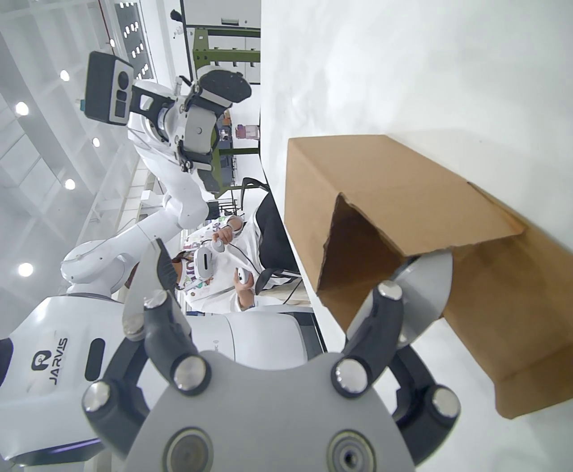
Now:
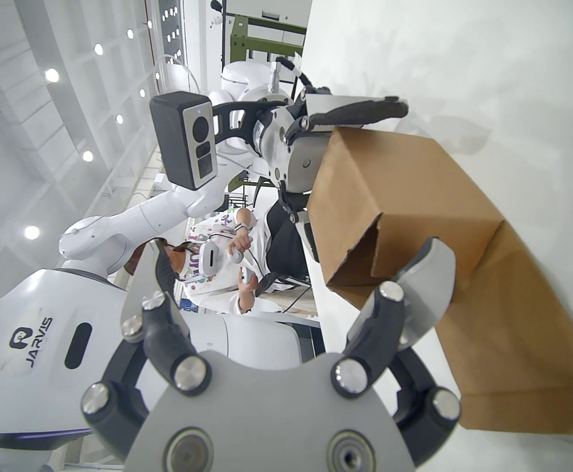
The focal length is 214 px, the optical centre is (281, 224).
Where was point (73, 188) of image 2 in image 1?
[60, 219]
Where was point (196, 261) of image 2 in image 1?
[192, 268]
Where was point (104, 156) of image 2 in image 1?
[86, 182]
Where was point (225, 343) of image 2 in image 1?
[230, 342]
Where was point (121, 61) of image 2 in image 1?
hidden
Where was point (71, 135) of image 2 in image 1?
[50, 165]
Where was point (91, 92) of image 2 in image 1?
[64, 119]
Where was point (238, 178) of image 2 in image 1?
[224, 183]
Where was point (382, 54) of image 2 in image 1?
[320, 62]
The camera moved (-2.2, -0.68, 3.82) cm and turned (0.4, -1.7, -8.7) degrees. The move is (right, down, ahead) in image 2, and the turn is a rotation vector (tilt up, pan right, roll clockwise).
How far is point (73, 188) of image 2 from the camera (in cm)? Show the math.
Same point in image 1: (60, 219)
Lens distortion: too large to triangulate
Depth by eye ≈ 408.1 cm
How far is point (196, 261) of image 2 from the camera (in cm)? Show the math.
Same point in image 1: (192, 268)
Lens distortion: small
Corrected for the turn = (192, 268) rotated by (-0.4, 1.7, 8.7) degrees = (194, 256)
Shift in y = 256 - 261 = -5 px, too small to triangulate
Depth by eye ≈ 99.8 cm
